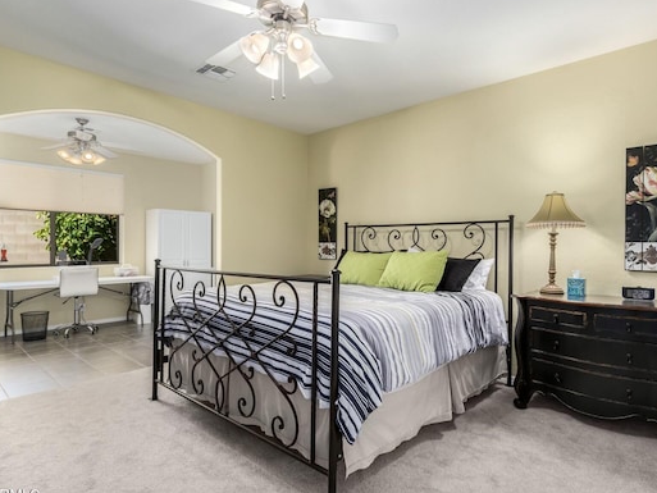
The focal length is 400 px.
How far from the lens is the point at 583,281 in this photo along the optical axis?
8.69ft

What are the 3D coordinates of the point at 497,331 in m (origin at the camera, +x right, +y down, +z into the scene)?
(1.32, 0.66, 3.04)

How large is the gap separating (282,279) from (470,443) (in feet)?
4.90

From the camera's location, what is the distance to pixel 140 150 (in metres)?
6.32

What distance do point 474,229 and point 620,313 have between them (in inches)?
57.1

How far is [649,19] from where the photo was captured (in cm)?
241

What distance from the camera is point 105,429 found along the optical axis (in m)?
2.64

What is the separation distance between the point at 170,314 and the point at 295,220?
239 cm

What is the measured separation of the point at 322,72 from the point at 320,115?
207cm

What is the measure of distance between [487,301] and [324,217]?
8.19 feet

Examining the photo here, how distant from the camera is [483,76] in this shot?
10.9 ft

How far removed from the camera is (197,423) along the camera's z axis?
2698 millimetres

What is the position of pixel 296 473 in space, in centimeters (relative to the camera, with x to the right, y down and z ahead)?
(-16, 116, 209)

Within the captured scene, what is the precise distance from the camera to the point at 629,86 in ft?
9.05

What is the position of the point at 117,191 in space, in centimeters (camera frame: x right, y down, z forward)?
(-315, -83, 634)

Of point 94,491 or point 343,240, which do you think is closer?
point 94,491

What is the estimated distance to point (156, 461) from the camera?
2.24 meters

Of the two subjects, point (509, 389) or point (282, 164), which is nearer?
point (509, 389)

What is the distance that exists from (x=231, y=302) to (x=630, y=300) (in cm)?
261

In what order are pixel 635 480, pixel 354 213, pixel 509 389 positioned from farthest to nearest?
1. pixel 354 213
2. pixel 509 389
3. pixel 635 480

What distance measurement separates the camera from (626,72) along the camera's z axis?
2.77 m

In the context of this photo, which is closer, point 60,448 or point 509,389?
point 60,448

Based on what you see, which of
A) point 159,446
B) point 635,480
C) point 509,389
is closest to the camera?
point 635,480
